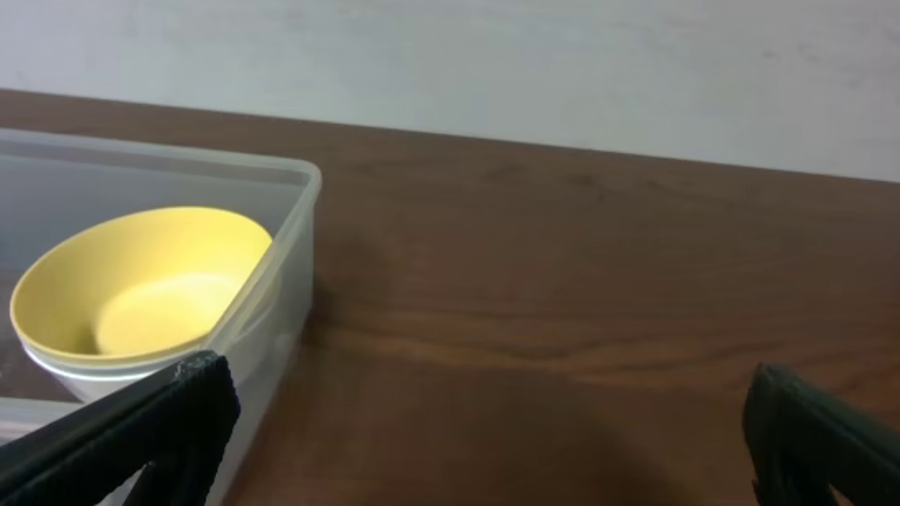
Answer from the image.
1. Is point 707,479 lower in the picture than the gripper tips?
yes
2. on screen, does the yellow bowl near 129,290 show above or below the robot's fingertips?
above
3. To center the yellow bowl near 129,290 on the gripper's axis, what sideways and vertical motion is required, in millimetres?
208 millimetres left / 103 millimetres down
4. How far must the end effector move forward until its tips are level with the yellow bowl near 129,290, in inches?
7.5 inches
